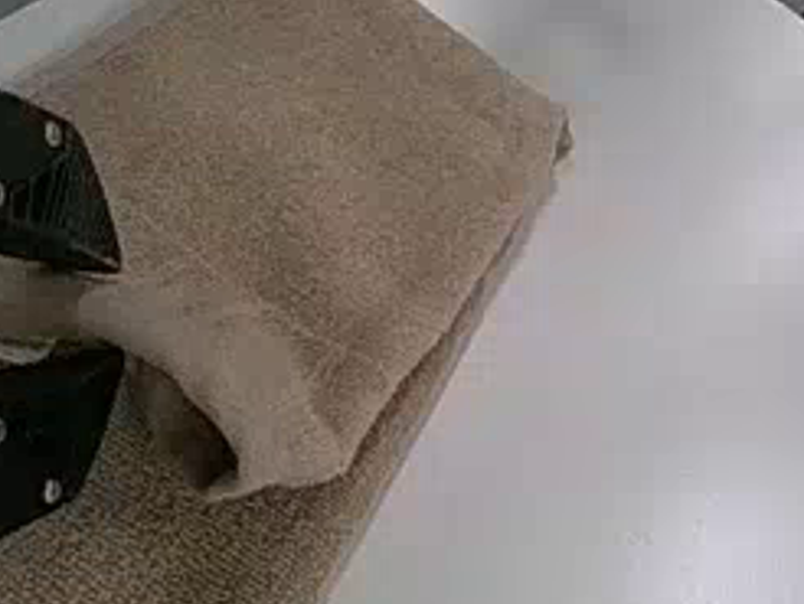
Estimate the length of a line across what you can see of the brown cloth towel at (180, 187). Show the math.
Real size ≈ 17.1 cm
Edges: (34, 79), (418, 362)
Size in the image = √((418 − 34)² + (362 − 79)²) = 477 px
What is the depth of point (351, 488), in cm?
22.5
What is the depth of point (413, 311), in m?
0.259
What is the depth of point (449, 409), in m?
0.255
